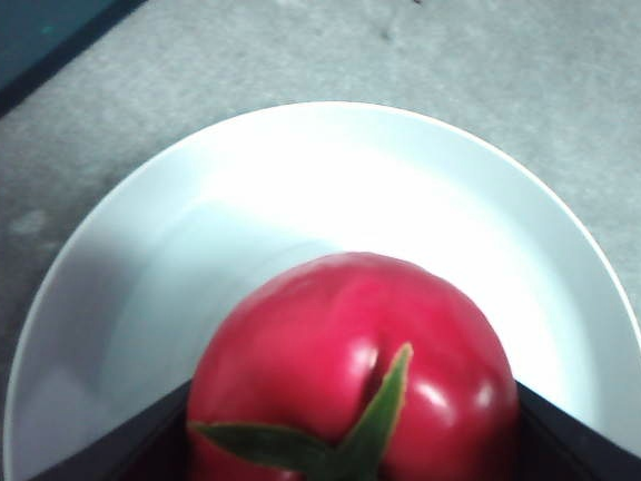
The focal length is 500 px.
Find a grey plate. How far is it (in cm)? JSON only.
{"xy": [269, 189], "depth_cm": 17.5}
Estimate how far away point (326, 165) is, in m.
0.179
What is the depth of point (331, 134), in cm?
17.7
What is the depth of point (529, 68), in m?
0.217
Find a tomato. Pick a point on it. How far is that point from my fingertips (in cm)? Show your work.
Where the fingertips would meet: pixel (355, 389), depth ≈ 12.3 cm
Tomato: pixel (299, 362), depth ≈ 10.0 cm
Ahead = object depth - fingertip depth = 10.0 - 12.3 = -2.3 cm
Right of the fingertips ≈ -1.1 cm
Down from the fingertips ≈ -1.1 cm
Straight-line distance = √(ahead² + right² + down²) = √((-2.3)² + (-1.1)² + (-1.1)²) = 2.8 cm
